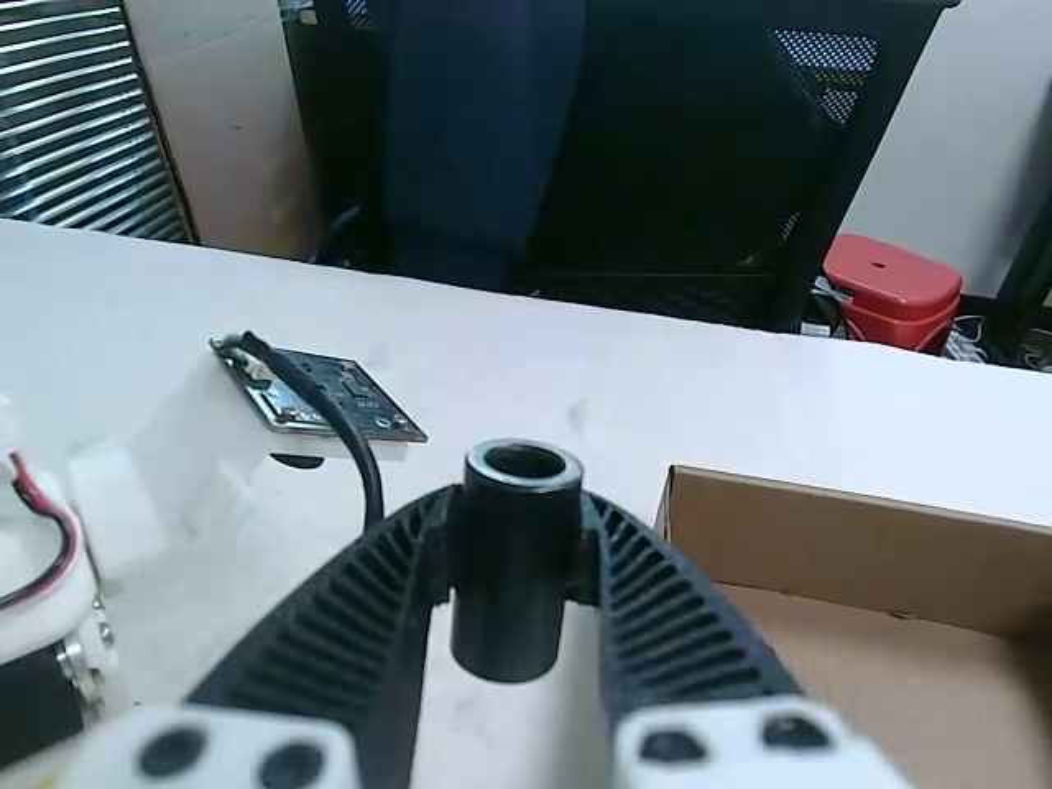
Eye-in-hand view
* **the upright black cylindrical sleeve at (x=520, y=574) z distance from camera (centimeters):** 13
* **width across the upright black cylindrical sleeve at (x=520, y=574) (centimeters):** 2
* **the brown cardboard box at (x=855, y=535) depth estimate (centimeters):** 26
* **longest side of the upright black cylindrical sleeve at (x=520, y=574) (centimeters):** 4
